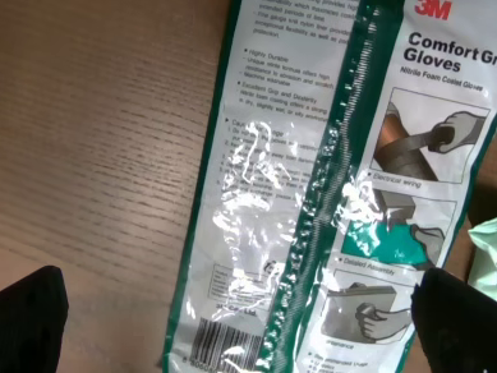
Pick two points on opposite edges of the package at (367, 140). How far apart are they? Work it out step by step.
True size ≈ 12.9 cm
Opposite edges: (211, 110), (478, 162)
Apparent size = √((478 - 211)² + (162 - 110)²) = 272 px
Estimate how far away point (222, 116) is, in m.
0.197
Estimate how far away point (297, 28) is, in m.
0.183
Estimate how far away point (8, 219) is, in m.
0.230
